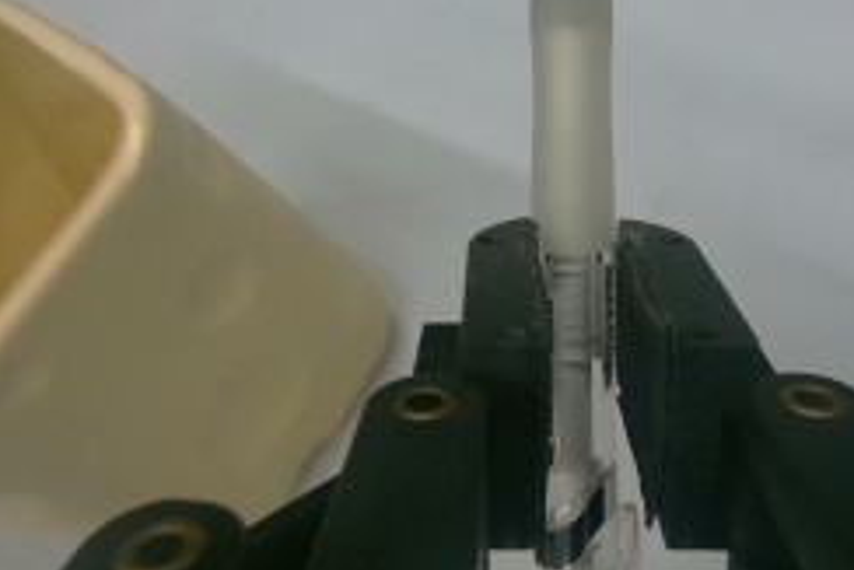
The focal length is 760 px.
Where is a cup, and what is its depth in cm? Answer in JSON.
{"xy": [82, 330], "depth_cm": 12.1}
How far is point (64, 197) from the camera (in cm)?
19.0
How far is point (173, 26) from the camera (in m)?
0.299
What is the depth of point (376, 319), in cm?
20.4
